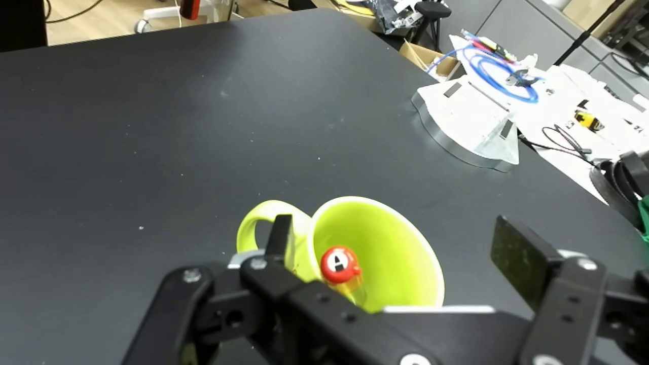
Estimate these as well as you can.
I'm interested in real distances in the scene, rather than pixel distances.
- Between the spot at (384, 305) and the spot at (561, 288), what's the distance? Reply in plain English.
- Straight line: 16.0 cm.
- Would you say the spot at (141, 92) or the spot at (384, 305) is farther from the camera? Reply in plain English.
- The spot at (141, 92) is the more distant one.
- Find the distance between the spot at (490, 159) and the camera. Reply in plain English.
- I'd say 53.1 cm.
- Answer this for the image: the spot at (561, 288) closer to the camera than the spot at (79, 61)?
- Yes.
- Measure the straight-line distance from the spot at (232, 185) to the spot at (141, 92). Reply in plain English.
- My estimate is 13.3 cm.
- The spot at (254, 270) and the spot at (79, 61): distance? Reply in plain English.
- Around 34.6 cm.
- At what distance from the camera does the spot at (254, 270) appear? Reply in plain English.
- About 11.1 cm.
